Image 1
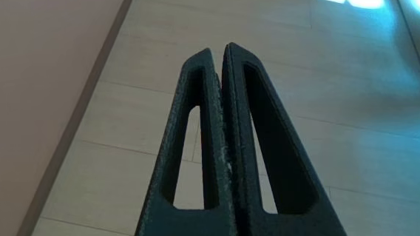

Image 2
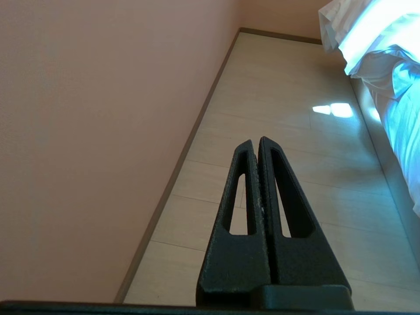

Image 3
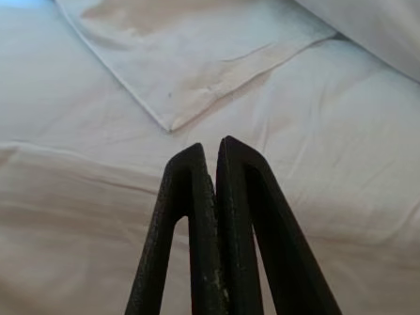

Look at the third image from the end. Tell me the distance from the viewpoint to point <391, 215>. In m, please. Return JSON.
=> {"value_m": 1.04}
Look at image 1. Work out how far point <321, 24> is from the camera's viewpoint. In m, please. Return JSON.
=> {"value_m": 1.52}
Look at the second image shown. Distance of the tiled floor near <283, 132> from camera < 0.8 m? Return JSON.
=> {"value": false}
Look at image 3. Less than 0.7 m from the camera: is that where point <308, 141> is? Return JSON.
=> {"value": true}
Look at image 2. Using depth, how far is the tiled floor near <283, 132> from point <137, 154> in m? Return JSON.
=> {"value_m": 0.88}
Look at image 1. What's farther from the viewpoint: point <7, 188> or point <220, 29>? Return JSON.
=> {"value": "point <220, 29>"}
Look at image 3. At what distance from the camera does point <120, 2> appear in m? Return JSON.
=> {"value_m": 0.49}
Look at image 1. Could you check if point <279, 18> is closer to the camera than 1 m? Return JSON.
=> {"value": false}
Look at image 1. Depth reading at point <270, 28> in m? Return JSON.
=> {"value_m": 1.46}
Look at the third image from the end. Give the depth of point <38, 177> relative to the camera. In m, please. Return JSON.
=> {"value_m": 0.89}
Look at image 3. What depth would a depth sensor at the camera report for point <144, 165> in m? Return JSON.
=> {"value_m": 0.43}
